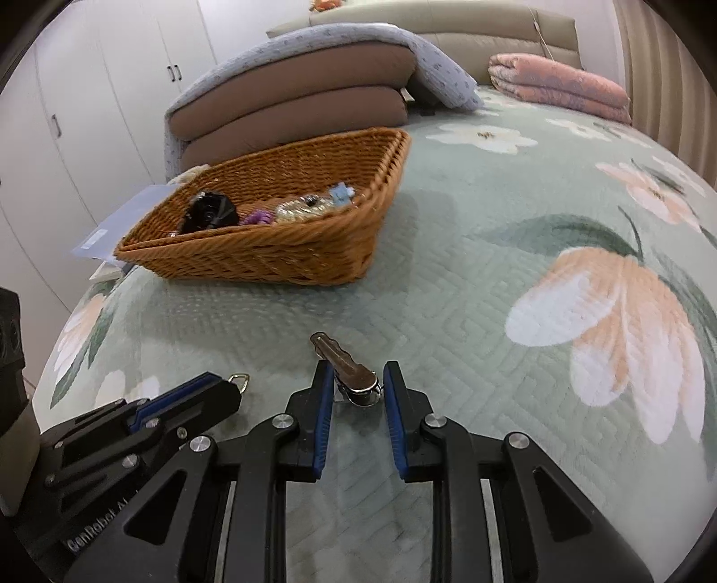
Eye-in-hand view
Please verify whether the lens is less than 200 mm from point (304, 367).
yes

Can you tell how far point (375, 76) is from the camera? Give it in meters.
0.448 m

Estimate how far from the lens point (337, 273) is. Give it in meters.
0.168 m

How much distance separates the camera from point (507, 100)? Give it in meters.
0.730 m

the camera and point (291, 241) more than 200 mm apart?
no

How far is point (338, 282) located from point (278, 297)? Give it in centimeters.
4.6 cm

